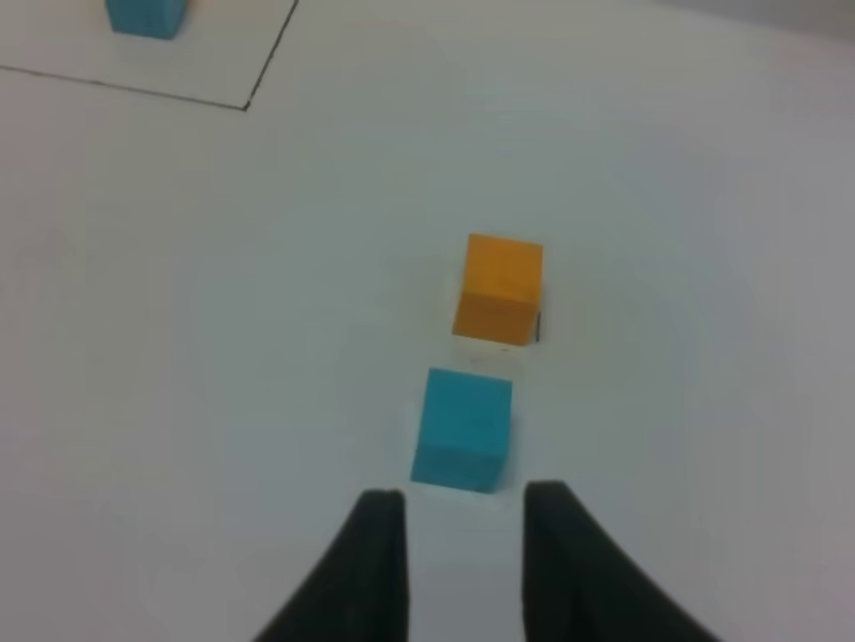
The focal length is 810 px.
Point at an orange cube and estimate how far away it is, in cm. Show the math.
Position in the image: (500, 289)
Endpoints: (493, 340), (511, 240)
Size in the image = √((511 − 493)² + (340 − 240)²) = 102 px
Real size ≈ 5.4 cm
Depth = focal length × real size / size in the image = 810 × 5.4 / 102 = 42.9 cm
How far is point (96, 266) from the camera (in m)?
0.432
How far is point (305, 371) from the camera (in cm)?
40.9
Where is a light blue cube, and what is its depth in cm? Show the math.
Position in the image: (461, 430)
Endpoints: (456, 489), (475, 375)
Size in the image = √((475 − 456)² + (489 − 375)²) = 116 px
Real size ≈ 5.4 cm
Depth = focal length × real size / size in the image = 810 × 5.4 / 116 = 37.7 cm
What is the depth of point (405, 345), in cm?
42.6
